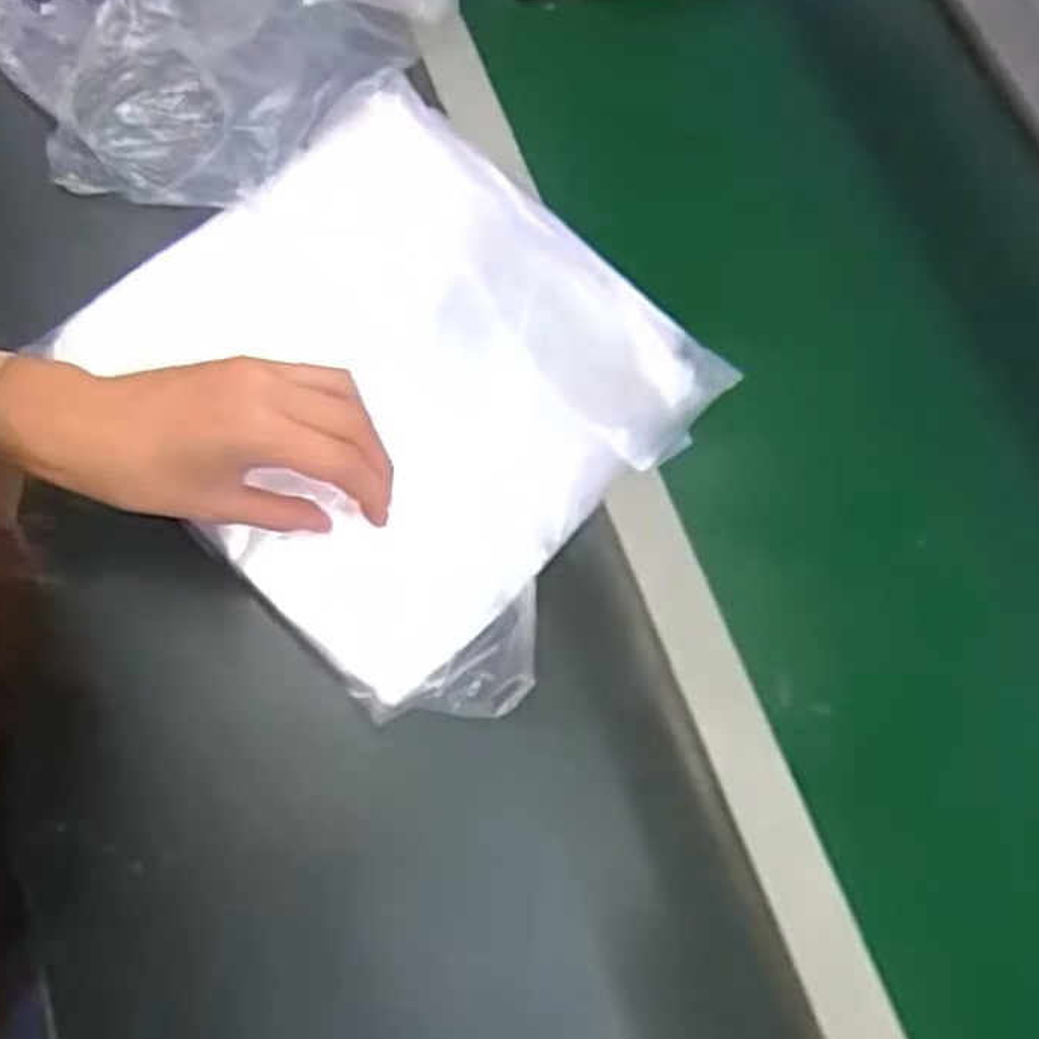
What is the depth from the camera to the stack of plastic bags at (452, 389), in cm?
52.2
